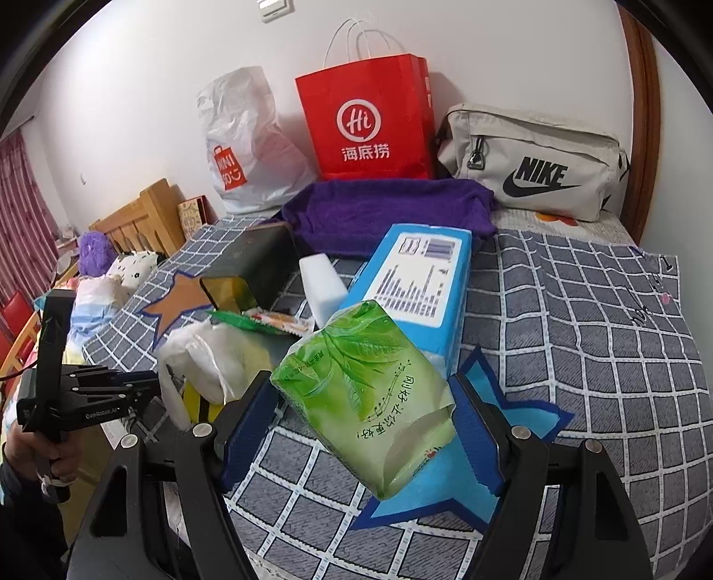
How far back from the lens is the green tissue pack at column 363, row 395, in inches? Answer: 3.8
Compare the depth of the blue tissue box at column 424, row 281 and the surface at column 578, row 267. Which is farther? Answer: surface at column 578, row 267
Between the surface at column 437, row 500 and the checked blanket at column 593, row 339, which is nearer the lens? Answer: surface at column 437, row 500
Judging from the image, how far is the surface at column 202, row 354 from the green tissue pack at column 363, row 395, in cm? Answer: 17.2
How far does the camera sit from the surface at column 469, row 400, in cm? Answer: 8.6
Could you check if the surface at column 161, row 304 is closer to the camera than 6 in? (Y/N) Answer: N
